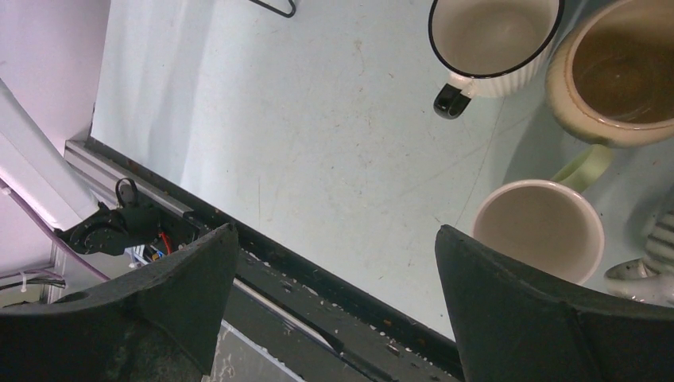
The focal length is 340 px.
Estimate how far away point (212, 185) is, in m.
0.51
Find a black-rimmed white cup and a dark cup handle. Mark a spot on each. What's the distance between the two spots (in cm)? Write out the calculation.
Black-rimmed white cup: pixel (492, 35), depth ≈ 32.0 cm
Dark cup handle: pixel (450, 103), depth ≈ 26.7 cm
Difference across the image ≈ 9.7 cm
Depth difference = 32.0 − 26.7 = 5.3 cm
Total distance = √(difference across the image² + depth difference²) = √(9.7² + 5.3²) = 11.1 cm
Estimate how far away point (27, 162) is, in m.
0.36
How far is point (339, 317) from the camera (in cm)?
42.1
